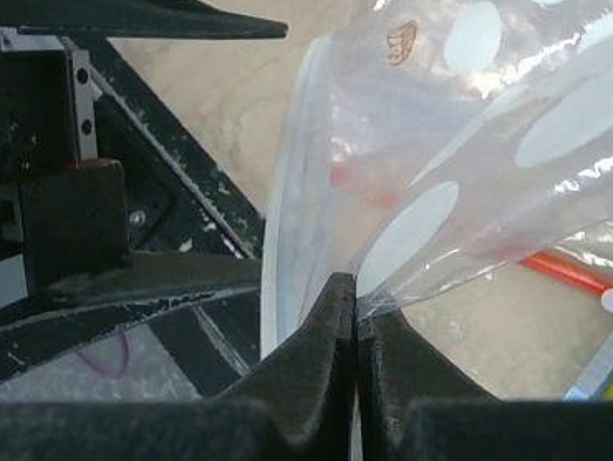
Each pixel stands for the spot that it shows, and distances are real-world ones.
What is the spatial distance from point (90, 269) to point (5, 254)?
0.100ft

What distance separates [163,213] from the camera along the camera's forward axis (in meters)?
0.57

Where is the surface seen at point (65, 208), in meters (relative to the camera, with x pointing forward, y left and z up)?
(0.251, 0.090, 0.009)

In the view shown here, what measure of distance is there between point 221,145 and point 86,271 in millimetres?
301

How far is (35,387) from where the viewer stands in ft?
2.11

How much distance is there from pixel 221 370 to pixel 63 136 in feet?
1.04

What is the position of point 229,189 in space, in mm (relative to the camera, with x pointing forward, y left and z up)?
(547, 63, 34)

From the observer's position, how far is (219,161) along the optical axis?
0.55 m

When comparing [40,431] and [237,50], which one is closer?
[40,431]

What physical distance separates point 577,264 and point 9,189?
0.34 metres

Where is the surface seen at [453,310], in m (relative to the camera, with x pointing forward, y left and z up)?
(0.457, -0.105, -0.057)

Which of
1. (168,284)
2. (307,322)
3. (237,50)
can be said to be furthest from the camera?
(237,50)

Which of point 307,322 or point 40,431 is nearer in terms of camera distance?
point 40,431

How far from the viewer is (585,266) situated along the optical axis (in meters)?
0.41

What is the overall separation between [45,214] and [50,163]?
0.091 feet

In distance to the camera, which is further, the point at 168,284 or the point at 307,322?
the point at 168,284

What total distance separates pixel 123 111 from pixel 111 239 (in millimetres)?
354

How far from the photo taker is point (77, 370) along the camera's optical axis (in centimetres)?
61.7

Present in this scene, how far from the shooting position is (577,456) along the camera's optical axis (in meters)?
0.03

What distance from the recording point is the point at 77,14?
0.662 feet

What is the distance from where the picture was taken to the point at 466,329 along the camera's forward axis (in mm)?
453

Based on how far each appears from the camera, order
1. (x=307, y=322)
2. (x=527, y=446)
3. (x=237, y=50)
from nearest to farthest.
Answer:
(x=527, y=446) < (x=307, y=322) < (x=237, y=50)

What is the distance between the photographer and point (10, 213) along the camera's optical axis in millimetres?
241
